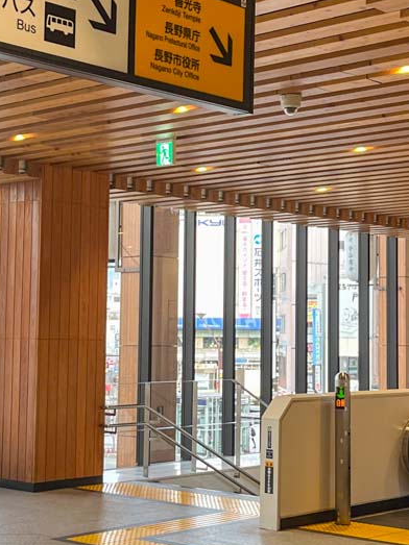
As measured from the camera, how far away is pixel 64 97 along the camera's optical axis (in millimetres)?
7748

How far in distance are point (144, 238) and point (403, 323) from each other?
7.10m

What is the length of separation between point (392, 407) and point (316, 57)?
4.35m

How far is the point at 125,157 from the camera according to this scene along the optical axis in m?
10.3

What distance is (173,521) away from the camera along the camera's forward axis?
8841 millimetres

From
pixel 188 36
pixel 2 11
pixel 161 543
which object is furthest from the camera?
pixel 161 543

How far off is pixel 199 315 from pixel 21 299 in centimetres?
489

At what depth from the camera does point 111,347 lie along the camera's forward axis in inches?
570

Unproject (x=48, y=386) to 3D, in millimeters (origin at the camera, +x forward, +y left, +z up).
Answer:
(10612, 1605, -1169)

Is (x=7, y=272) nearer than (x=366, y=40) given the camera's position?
No

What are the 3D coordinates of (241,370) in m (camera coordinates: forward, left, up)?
(15.34, -0.55, -1.46)

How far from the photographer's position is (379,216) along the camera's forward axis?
15009mm

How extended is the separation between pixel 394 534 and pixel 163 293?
6825mm

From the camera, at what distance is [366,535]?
843cm

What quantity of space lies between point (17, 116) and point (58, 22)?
17.2ft

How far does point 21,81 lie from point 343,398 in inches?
153

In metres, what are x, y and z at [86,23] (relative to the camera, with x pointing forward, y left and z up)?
(3.47, 0.40, 0.85)

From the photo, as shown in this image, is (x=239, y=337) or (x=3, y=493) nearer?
(x=3, y=493)

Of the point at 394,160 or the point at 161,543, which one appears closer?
the point at 161,543

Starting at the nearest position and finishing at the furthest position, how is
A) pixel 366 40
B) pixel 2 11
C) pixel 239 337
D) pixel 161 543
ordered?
pixel 2 11, pixel 366 40, pixel 161 543, pixel 239 337

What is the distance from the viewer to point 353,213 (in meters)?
14.7

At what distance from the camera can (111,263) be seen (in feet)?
47.8

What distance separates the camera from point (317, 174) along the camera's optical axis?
1122 centimetres
